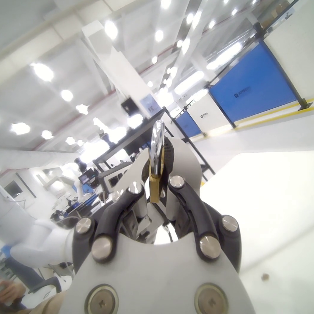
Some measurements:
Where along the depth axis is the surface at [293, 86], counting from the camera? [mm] about 1685 millimeters
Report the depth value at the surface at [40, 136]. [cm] about 509.5 centimeters
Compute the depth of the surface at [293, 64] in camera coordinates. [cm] about 151.5 centimeters
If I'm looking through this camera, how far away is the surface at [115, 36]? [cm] about 362.2 centimeters
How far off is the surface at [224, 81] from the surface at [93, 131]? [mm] about 5536 millimeters
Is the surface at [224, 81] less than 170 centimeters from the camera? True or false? false
